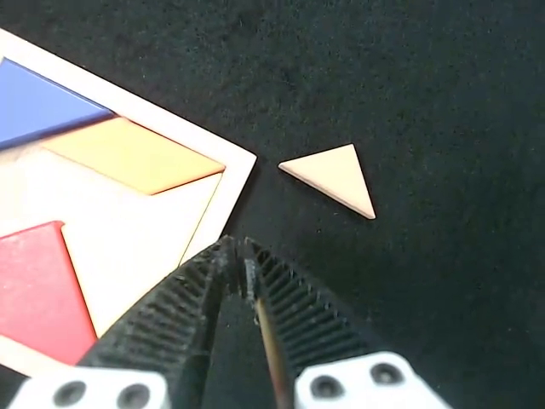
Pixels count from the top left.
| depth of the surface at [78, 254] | 16.5 centimetres |
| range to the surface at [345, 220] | 18.1 centimetres |
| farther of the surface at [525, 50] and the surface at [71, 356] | The surface at [525, 50] |
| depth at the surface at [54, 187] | 16.8 centimetres |
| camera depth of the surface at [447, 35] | 19.0 centimetres |
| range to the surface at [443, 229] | 18.5 centimetres |
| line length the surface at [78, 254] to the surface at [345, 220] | 11.8 centimetres |
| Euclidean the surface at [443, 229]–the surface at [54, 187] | 17.7 centimetres |
